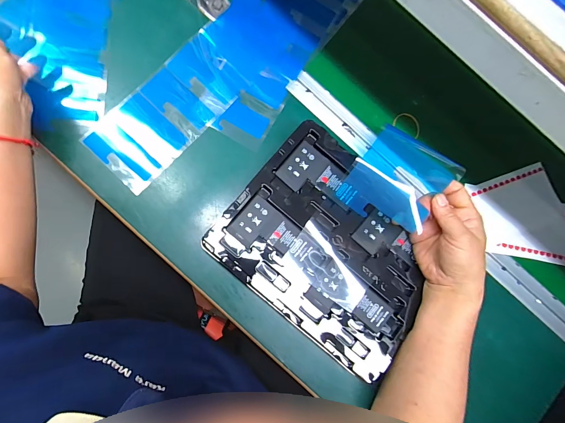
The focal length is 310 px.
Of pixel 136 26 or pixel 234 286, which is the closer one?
pixel 234 286

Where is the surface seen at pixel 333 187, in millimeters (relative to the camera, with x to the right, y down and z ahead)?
(66, -31, 412)

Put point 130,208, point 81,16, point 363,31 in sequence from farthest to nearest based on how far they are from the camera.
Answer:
point 363,31
point 81,16
point 130,208

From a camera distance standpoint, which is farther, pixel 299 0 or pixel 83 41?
pixel 299 0

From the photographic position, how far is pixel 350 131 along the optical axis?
0.482 meters

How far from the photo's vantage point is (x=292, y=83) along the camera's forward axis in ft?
1.561

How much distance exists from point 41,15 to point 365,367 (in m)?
0.647

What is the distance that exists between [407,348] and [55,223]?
607 mm

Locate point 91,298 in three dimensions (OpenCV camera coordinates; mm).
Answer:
(-363, 165, 549)

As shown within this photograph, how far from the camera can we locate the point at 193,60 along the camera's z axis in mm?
447

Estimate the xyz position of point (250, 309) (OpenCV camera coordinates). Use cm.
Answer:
(-4.4, 13.4, 40.8)

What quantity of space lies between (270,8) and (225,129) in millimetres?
206

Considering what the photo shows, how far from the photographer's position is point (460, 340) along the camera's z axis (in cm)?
35.6

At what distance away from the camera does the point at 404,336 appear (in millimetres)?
392

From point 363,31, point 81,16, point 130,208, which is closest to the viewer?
point 130,208

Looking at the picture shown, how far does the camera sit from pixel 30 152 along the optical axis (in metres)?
0.359

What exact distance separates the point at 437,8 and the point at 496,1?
4.6 cm

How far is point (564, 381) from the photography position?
46.7cm

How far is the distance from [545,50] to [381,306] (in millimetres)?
291

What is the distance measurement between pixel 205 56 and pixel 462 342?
49.8cm

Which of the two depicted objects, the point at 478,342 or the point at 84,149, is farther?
the point at 478,342

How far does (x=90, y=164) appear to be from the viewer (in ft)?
1.330

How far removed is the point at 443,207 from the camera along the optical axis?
364 millimetres
